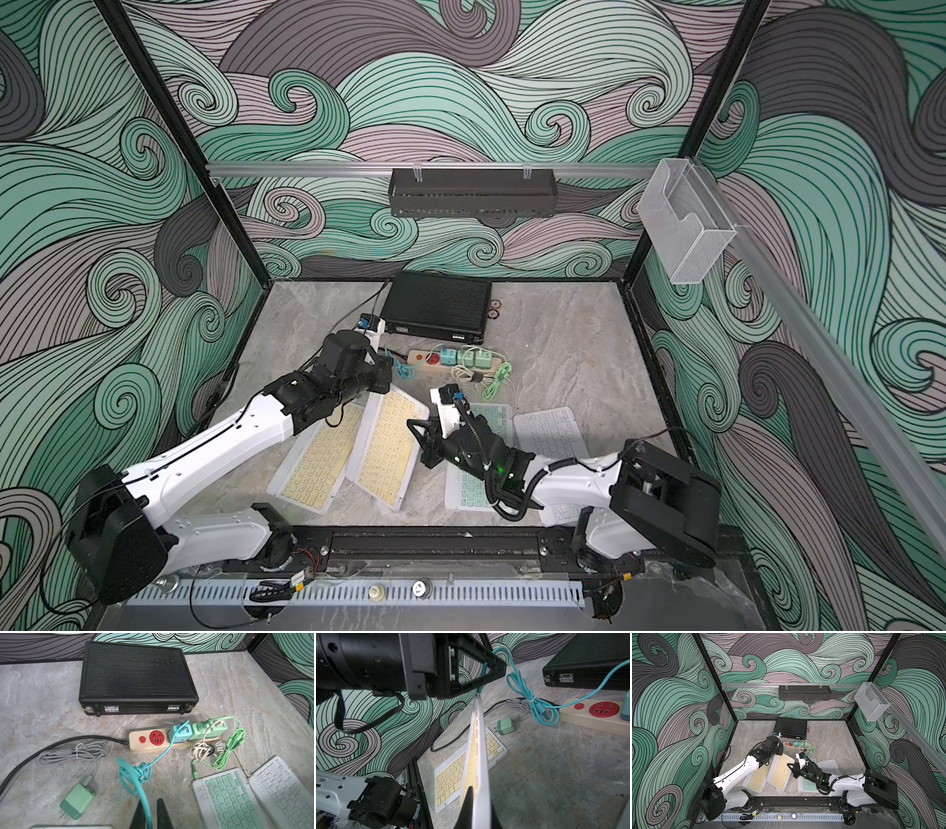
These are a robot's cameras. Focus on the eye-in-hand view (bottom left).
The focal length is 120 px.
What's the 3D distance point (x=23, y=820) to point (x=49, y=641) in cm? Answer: 43.9cm
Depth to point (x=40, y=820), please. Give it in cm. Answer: 20.8cm
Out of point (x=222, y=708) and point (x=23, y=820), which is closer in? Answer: Point (x=23, y=820)
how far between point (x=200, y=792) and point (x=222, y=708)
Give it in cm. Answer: 27.3cm
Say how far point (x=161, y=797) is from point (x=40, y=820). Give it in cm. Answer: 23.3cm
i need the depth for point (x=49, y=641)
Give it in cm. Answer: 35.3cm
